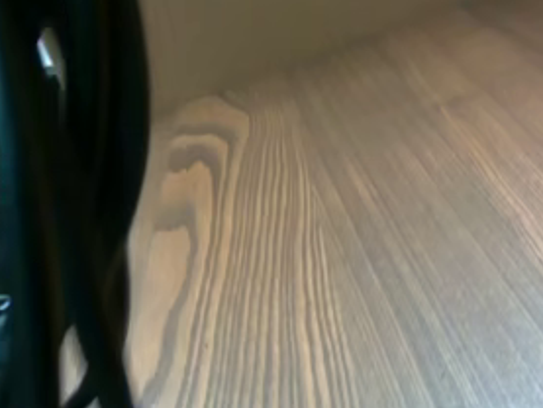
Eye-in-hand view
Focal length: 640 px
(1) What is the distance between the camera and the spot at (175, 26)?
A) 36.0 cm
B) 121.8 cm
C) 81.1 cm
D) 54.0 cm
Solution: C
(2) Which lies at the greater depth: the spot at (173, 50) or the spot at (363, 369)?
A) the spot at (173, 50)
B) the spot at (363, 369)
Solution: A
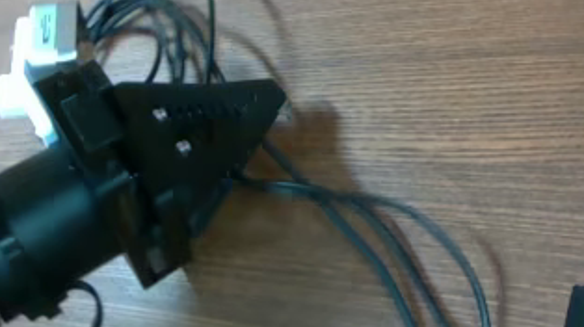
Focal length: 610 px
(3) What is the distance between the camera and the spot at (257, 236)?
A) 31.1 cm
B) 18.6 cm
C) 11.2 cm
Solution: A
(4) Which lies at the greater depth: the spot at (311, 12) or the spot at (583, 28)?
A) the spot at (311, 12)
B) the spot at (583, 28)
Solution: A
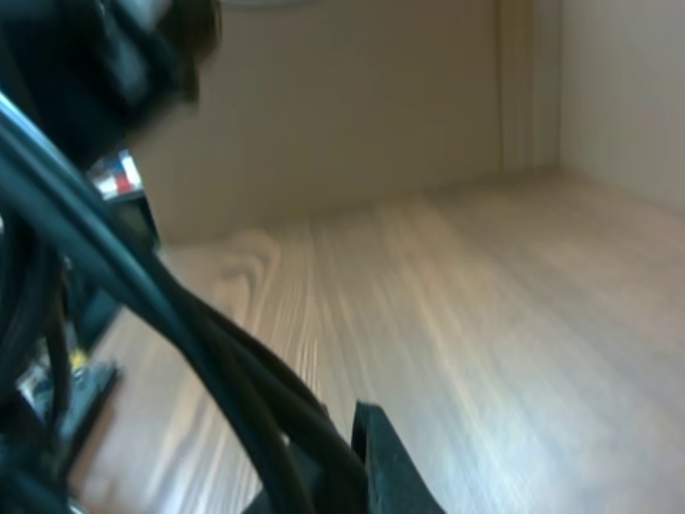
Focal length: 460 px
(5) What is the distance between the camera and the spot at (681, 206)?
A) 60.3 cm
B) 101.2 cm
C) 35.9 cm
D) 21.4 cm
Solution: A
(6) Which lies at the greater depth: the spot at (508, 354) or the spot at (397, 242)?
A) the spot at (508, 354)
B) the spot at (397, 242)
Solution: B
